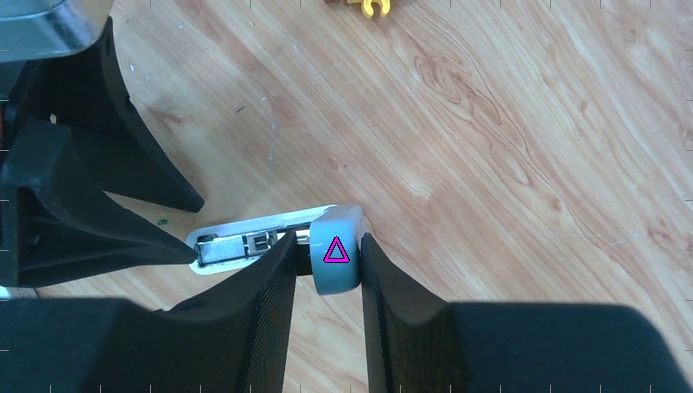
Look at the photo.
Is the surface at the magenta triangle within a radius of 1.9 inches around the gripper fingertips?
Yep
